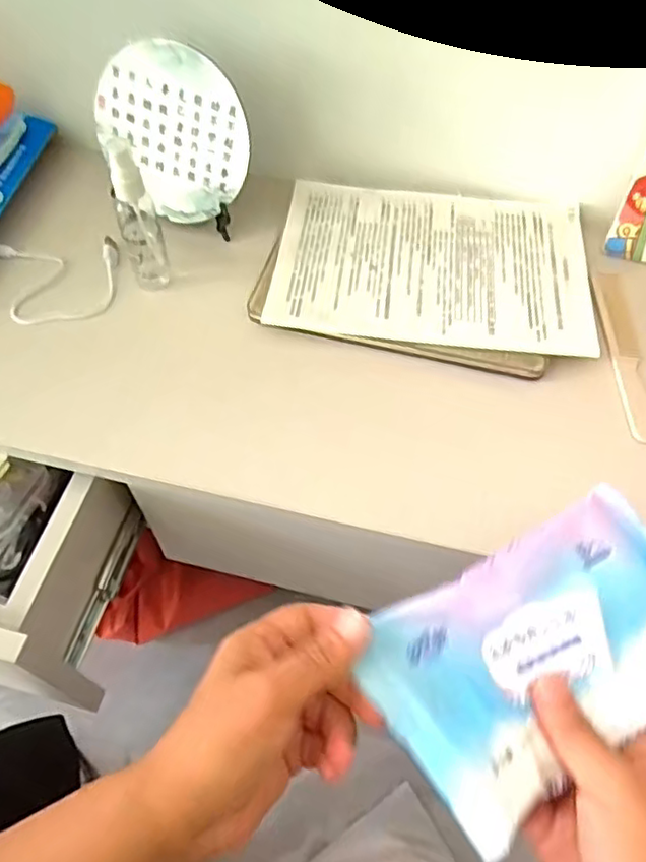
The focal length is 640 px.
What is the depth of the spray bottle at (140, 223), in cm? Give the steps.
Opposite edges: (113, 137), (157, 289)
Physical size ≈ 12.5 cm
Apparent size = √((157 - 113)² + (289 - 137)²) = 158 px
Distance from the camera = focal length × physical size / apparent size = 640 × 12.5 / 158 = 50.6 cm
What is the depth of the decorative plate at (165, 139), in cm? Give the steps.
Opposite edges: (172, 39), (172, 222)
Physical size ≈ 15.3 cm
Apparent size = 222 - 39 = 183 px
Distance from the camera = focal length × physical size / apparent size = 640 × 15.3 / 183 = 53.5 cm
